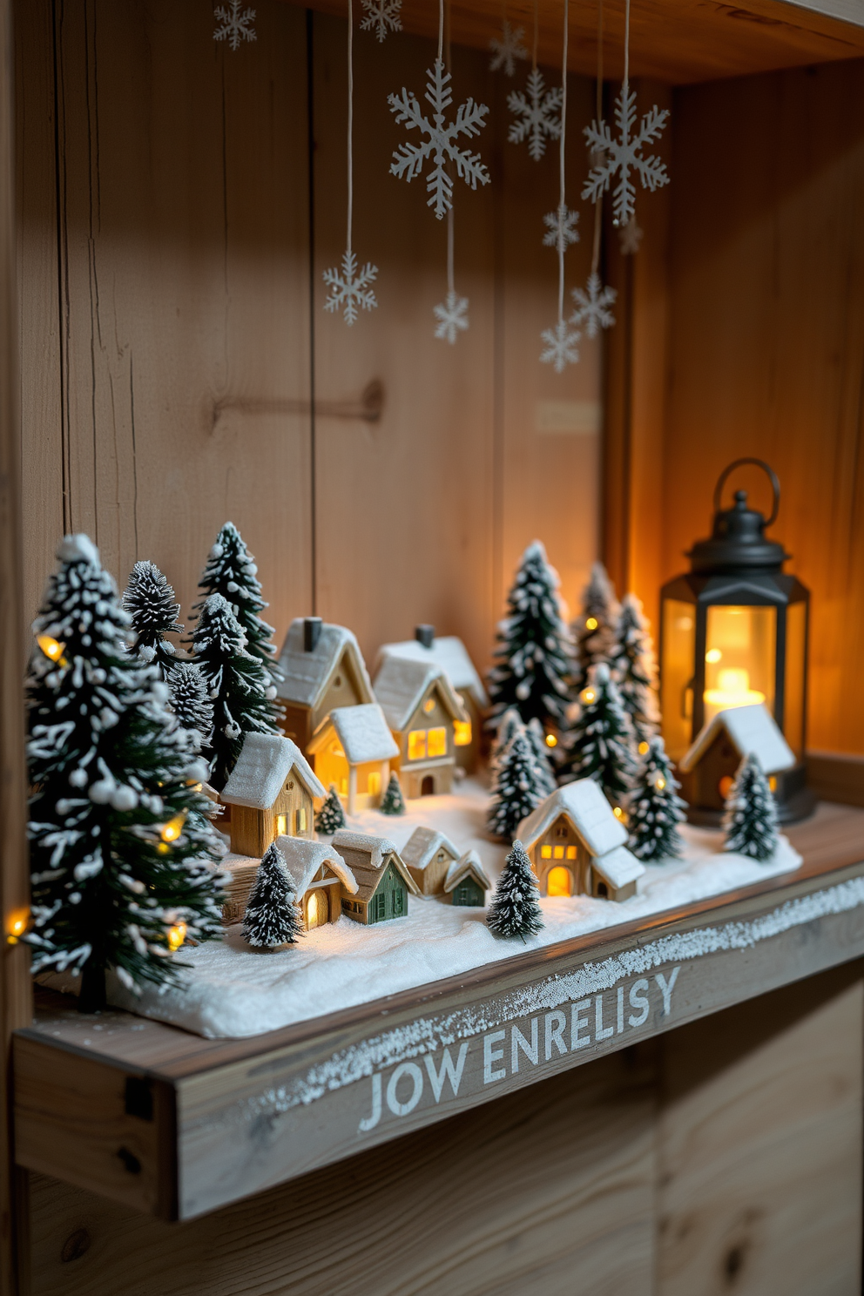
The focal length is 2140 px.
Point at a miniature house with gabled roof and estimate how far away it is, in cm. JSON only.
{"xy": [420, 724], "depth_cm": 136.8}
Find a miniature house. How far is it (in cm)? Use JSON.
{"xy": [459, 682], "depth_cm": 144.4}
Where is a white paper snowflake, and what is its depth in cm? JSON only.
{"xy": [438, 138], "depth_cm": 120.0}
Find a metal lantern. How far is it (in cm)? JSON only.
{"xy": [736, 645], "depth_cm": 143.0}
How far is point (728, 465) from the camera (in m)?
1.54
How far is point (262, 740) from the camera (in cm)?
120.4
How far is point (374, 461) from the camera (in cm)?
141.7
